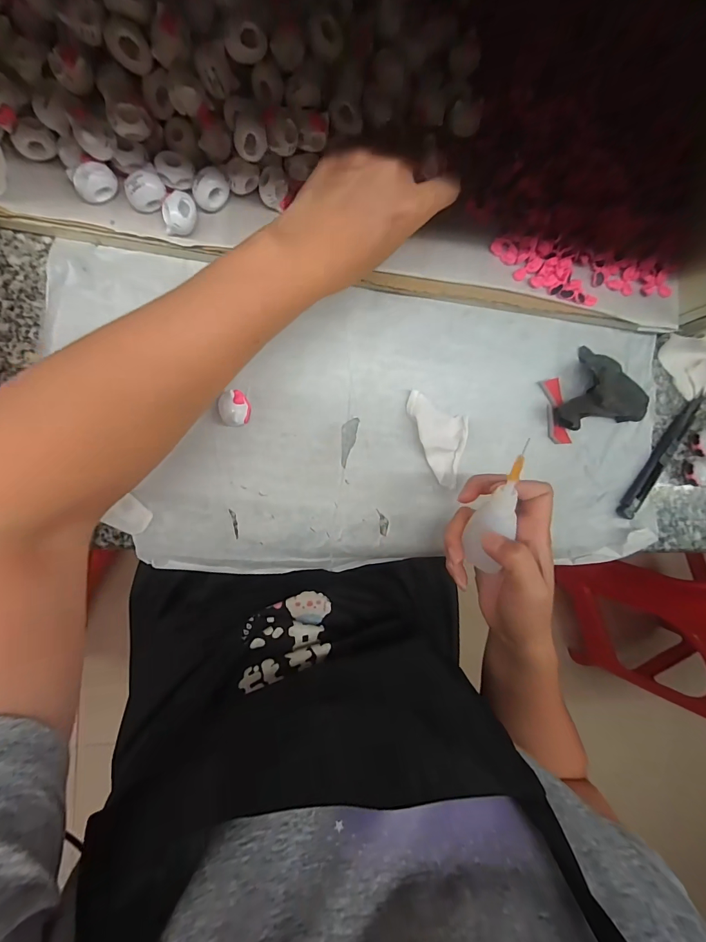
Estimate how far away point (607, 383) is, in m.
0.313
